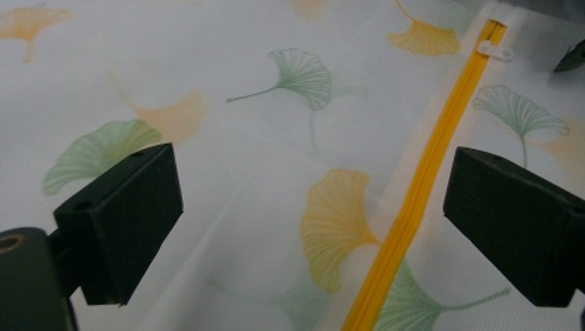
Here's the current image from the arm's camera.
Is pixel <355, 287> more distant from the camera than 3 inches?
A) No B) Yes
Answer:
B
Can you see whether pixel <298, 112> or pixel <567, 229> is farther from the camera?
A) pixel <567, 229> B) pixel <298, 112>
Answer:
B
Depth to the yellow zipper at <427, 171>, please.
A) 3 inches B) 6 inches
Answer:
B
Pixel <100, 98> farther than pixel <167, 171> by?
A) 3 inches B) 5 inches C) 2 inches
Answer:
A
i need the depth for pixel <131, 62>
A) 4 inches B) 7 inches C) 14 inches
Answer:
B
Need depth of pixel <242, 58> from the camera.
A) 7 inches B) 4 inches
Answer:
A
